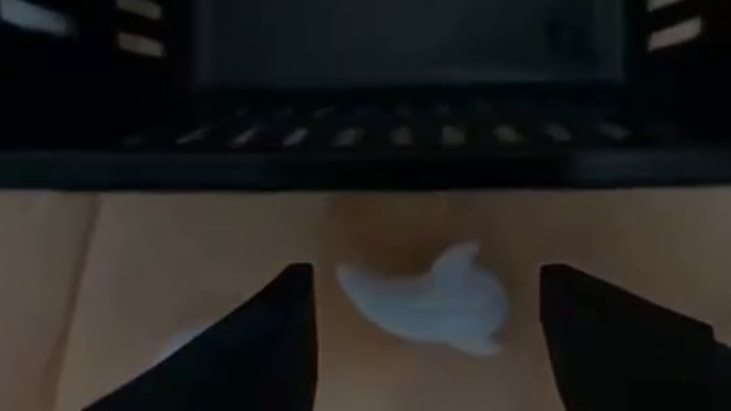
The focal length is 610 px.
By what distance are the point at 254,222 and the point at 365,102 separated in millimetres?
33

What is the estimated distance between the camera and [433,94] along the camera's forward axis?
4.67 inches

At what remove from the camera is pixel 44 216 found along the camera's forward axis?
0.418 feet

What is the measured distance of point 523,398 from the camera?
4.86 inches

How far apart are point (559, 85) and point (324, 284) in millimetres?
61

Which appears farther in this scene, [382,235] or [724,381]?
[382,235]

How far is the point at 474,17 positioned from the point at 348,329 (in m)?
0.067

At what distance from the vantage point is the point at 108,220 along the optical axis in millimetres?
126

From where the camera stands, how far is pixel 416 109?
114 millimetres

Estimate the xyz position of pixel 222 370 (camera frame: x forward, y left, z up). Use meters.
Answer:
(0.066, 0.015, -0.018)

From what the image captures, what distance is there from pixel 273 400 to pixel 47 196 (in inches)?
3.21

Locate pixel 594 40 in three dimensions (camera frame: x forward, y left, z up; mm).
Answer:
(115, -44, 32)

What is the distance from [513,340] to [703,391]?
0.062 m

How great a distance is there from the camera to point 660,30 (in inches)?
4.20

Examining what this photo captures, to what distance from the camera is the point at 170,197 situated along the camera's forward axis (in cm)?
12.5

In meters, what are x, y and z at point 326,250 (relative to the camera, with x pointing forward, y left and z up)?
(0.124, 0.008, -0.009)

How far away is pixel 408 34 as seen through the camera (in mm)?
118

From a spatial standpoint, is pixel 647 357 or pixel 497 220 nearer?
pixel 647 357

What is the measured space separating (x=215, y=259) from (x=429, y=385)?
0.051 meters

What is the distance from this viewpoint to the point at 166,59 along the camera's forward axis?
0.116m
